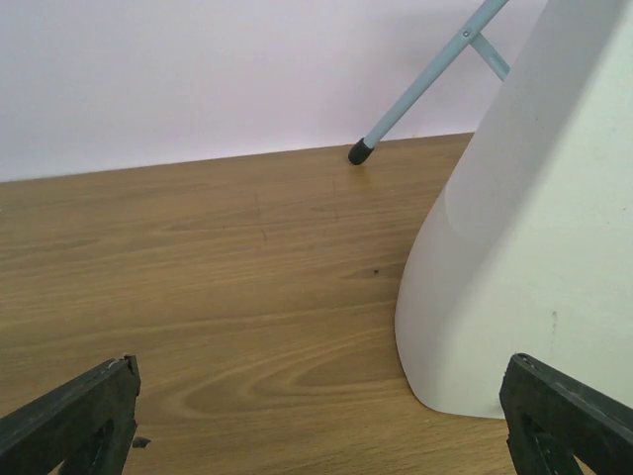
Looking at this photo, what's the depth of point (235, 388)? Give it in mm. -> It's roughly 205 mm from the lens.
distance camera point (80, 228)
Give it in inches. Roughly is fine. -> Maybe 13 in.
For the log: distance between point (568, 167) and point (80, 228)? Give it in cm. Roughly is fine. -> About 34 cm, straight-line.
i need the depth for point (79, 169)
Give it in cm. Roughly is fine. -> Close to 43 cm.
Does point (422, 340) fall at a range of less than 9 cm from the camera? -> no
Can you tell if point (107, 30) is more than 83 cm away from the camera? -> no
